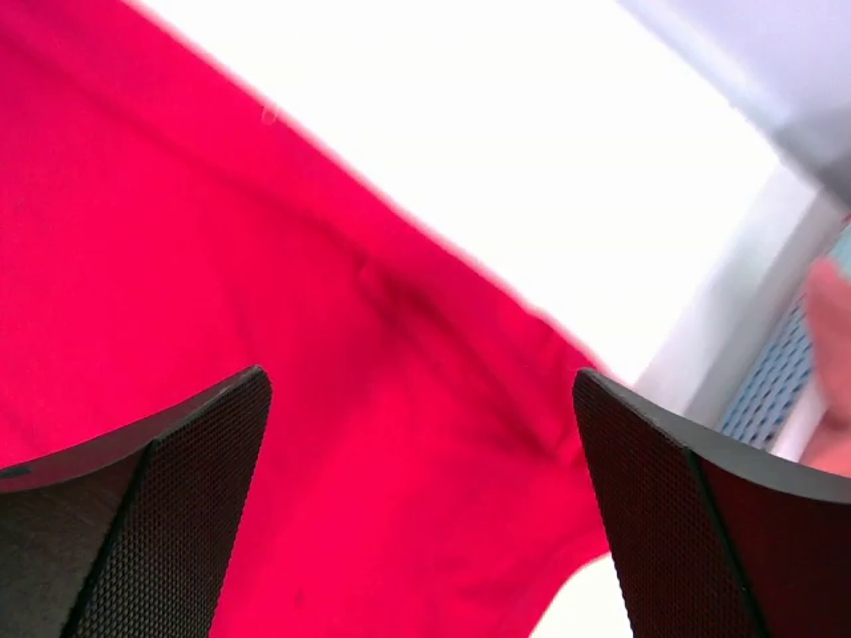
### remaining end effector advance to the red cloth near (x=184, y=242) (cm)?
roughly 14.5 centimeters

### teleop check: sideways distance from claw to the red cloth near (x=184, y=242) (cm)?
left 14.0 centimeters

